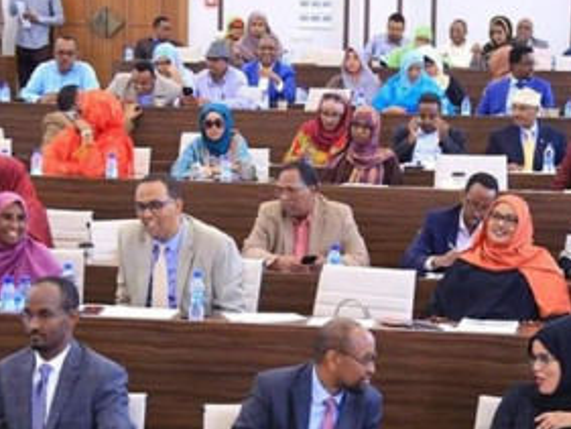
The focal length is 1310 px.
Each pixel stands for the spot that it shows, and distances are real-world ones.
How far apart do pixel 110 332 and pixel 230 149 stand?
3.40m

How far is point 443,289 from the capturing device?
5.60 meters

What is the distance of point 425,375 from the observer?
4563mm

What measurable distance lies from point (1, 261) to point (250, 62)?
6986 mm

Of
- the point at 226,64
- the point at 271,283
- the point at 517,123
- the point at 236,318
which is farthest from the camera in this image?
the point at 226,64

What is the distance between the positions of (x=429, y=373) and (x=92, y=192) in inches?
129

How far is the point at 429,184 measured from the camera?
8.29 m

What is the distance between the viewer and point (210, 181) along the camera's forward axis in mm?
7267

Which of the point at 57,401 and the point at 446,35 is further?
the point at 446,35

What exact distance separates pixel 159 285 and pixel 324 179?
267 cm

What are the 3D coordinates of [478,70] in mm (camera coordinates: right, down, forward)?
(1783, -1331, 12076)

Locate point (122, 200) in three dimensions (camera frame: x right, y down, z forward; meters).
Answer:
(-0.90, -0.08, 7.30)

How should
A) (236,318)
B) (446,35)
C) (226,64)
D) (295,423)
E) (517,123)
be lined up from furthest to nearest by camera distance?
(446,35)
(226,64)
(517,123)
(236,318)
(295,423)

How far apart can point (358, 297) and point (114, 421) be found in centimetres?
185

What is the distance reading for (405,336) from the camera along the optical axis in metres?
4.58

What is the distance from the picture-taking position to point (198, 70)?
12670 mm

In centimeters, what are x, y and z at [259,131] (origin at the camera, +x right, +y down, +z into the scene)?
(-19, -61, 956)

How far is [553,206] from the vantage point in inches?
272

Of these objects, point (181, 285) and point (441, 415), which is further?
point (181, 285)

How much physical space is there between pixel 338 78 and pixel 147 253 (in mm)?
6039

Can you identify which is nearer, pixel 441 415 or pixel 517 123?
pixel 441 415

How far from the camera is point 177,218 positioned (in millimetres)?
5610

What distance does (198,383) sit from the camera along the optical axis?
4.70m
